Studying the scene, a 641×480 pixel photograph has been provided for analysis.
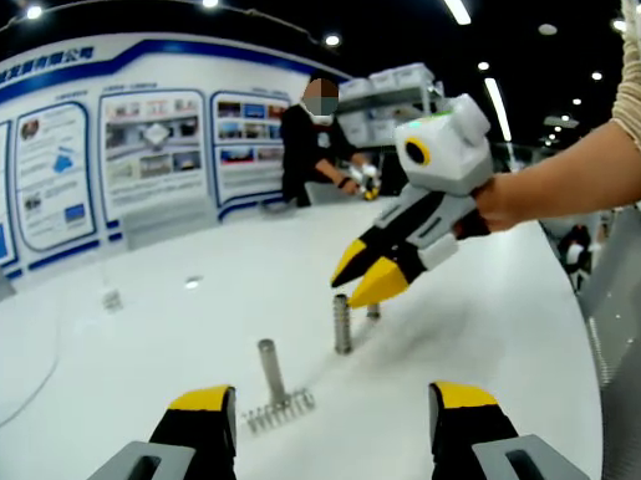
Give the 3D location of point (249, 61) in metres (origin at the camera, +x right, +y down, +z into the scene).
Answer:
(-0.726, -1.843, 2.186)

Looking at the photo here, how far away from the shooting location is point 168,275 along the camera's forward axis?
494 mm

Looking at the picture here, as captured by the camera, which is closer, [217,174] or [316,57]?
[217,174]

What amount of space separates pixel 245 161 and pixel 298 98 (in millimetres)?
1014

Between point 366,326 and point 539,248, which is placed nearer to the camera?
point 366,326

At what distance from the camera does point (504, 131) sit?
123.08 inches

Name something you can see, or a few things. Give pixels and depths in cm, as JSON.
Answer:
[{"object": "loose spring", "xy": [279, 410], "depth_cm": 16.5}, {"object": "sprung pin", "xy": [342, 323], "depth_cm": 22.4}, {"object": "bare pin", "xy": [269, 369], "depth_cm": 16.1}]

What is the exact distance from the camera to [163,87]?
166.0 centimetres

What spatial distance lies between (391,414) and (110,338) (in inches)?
13.83

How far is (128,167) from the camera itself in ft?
5.217

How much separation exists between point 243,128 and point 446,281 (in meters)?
2.419

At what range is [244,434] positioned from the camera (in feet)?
0.466

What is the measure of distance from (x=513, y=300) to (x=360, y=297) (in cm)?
24.7

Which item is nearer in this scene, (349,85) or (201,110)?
(201,110)

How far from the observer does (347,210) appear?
117.1 centimetres

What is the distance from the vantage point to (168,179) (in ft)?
6.092

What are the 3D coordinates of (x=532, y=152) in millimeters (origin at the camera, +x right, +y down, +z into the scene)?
(2995, -1352, 2734)

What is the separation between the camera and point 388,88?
205.2 centimetres
